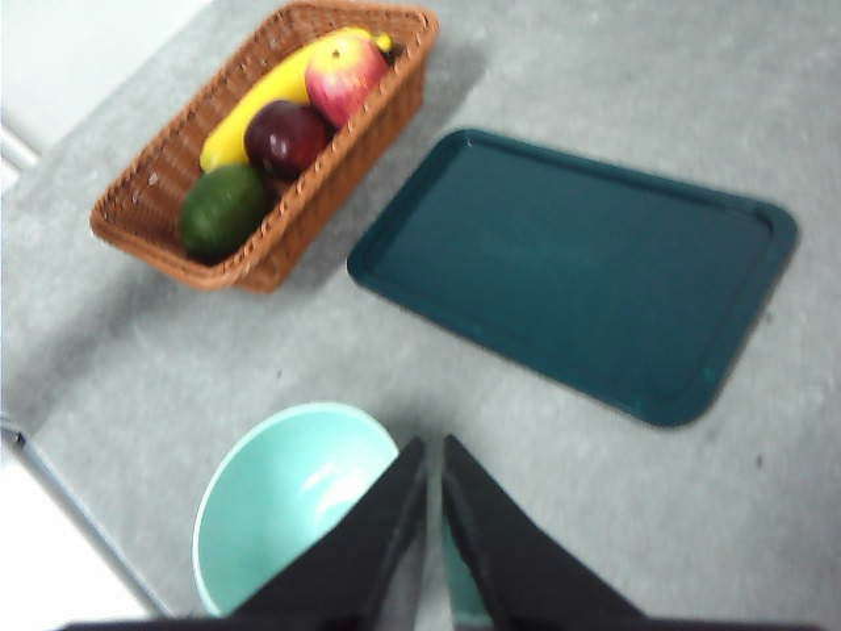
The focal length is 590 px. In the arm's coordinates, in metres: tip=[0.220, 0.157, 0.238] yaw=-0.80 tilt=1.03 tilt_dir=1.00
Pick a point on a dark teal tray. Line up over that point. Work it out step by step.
Dark teal tray: pixel (578, 270)
Spot straight below the gripper: (584, 619)
Offset right in the image ≈ 0.026 m
Offset up in the image ≈ 0.201 m
Image right, in the arm's axes = (cos(yaw), sin(yaw)) = (cos(-0.80), sin(-0.80)) = (0.697, -0.717)
Image up, in the arm's axes = (-sin(yaw), cos(yaw)) = (0.717, 0.697)
Move = offset right × image right + offset up × image up = 0.026 × (0.697, -0.717) + 0.201 × (0.717, 0.697) = (0.162, 0.121) m
New position = tip + move = (0.220, 0.157) + (0.162, 0.121) = (0.382, 0.278) m
Distance to move = √(0.162² + 0.121²) = 0.202 m
Lined up before moving (within 0.02 m)? 0.202 ≥ 0.02, so no
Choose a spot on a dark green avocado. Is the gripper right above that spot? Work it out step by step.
Dark green avocado: pixel (221, 209)
Spot straight below the gripper: (584, 619)
Offset right in the image ≈ -0.220 m
Offset up in the image ≈ 0.273 m
Image right, in the arm's axes = (cos(yaw), sin(yaw)) = (cos(-0.80), sin(-0.80)) = (0.697, -0.717)
Image up, in the arm's axes = (-sin(yaw), cos(yaw)) = (0.717, 0.697)
Move = offset right × image right + offset up × image up = -0.220 × (0.697, -0.717) + 0.273 × (0.717, 0.697) = (0.042, 0.348) m
New position = tip + move = (0.220, 0.157) + (0.042, 0.348) = (0.262, 0.505) m
Distance to move = √(0.042² + 0.348²) = 0.351 m
Lined up (within 0.02 m)? 0.351 ≥ 0.02, so no
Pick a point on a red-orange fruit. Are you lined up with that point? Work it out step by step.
Red-orange fruit: pixel (344, 72)
Spot straight below the gripper: (584, 619)
Offset right in the image ≈ -0.122 m
Offset up in the image ≈ 0.380 m
Image right, in the arm's axes = (cos(yaw), sin(yaw)) = (cos(-0.80), sin(-0.80)) = (0.697, -0.717)
Image up, in the arm's axes = (-sin(yaw), cos(yaw)) = (0.717, 0.697)
Move = offset right × image right + offset up × image up = -0.122 × (0.697, -0.717) + 0.380 × (0.717, 0.697) = (0.187, 0.352) m
New position = tip + move = (0.220, 0.157) + (0.187, 0.352) = (0.407, 0.509) m
Distance to move = √(0.187² + 0.352²) = 0.399 m
Lined up (within 0.02 m)? 0.399 ≥ 0.02, so no
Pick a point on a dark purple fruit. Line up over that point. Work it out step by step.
Dark purple fruit: pixel (285, 138)
Spot straight below the gripper: (584, 619)
Offset right in the image ≈ -0.172 m
Offset up in the image ≈ 0.332 m
Image right, in the arm's axes = (cos(yaw), sin(yaw)) = (cos(-0.80), sin(-0.80)) = (0.697, -0.717)
Image up, in the arm's axes = (-sin(yaw), cos(yaw)) = (0.717, 0.697)
Move = offset right × image right + offset up × image up = -0.172 × (0.697, -0.717) + 0.332 × (0.717, 0.697) = (0.118, 0.355) m
New position = tip + move = (0.220, 0.157) + (0.118, 0.355) = (0.338, 0.512) m
Distance to move = √(0.118² + 0.355²) = 0.374 m
Lined up before moving (within 0.02 m)? 0.374 ≥ 0.02, so no
